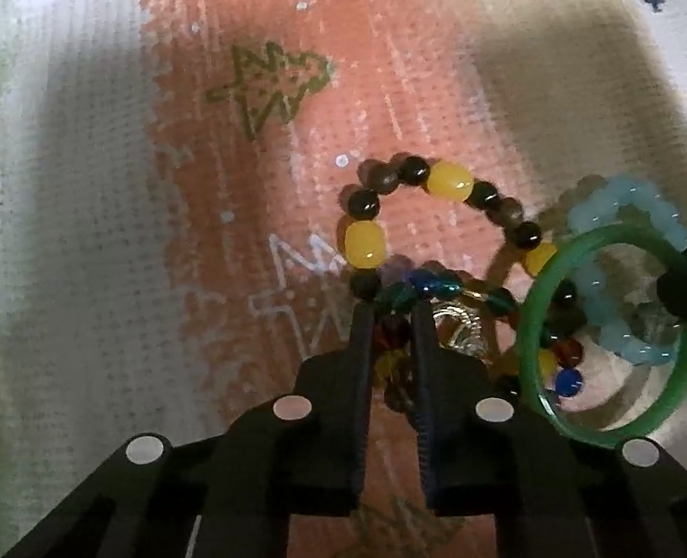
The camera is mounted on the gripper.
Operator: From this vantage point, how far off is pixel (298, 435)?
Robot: ~3.1 inches
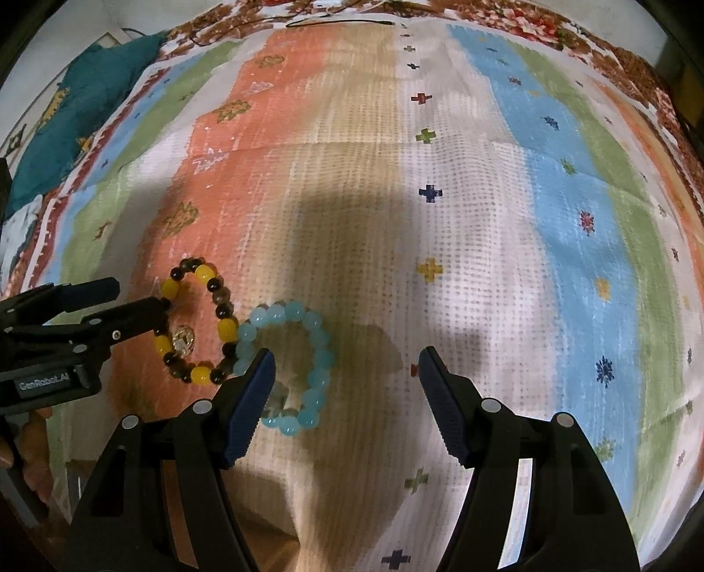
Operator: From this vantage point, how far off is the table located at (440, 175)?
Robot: ~6.8 inches
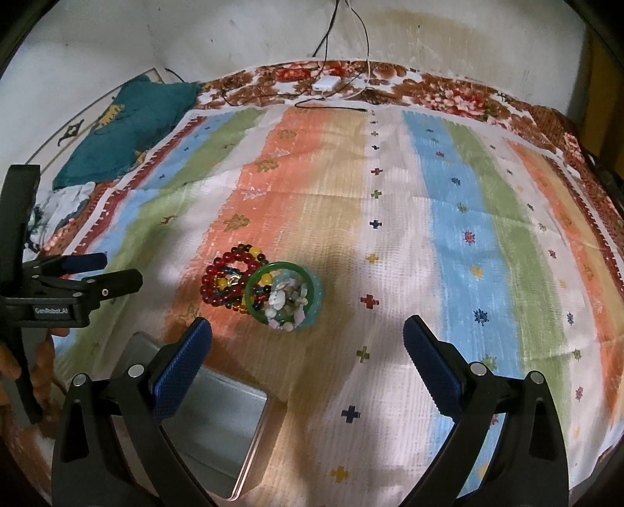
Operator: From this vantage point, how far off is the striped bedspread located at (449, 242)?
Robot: ~11.0 inches
